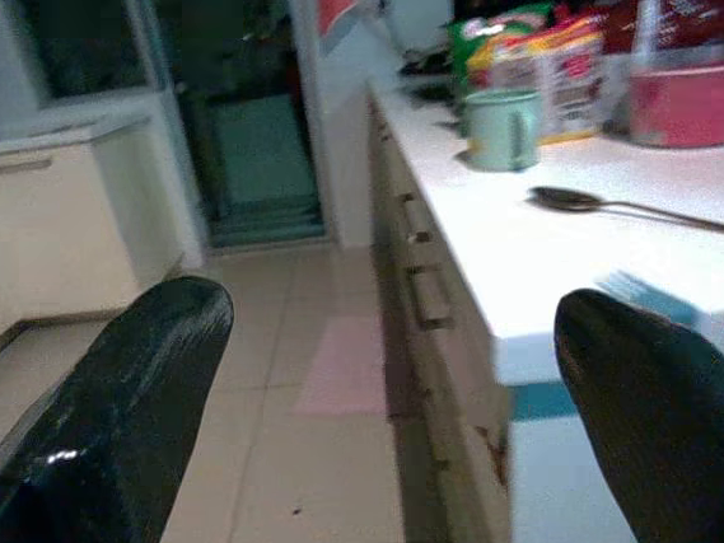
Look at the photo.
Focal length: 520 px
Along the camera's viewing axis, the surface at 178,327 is 7.6 centimeters out.
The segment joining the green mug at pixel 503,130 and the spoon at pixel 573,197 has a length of 14.3 centimeters.
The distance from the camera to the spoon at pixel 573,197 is 44.1 centimeters.
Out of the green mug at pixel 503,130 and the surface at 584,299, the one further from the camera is the green mug at pixel 503,130.
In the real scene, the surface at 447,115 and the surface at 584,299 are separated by 89.9 centimeters, point to point.
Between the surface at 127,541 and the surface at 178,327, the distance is 2.8 centimeters.
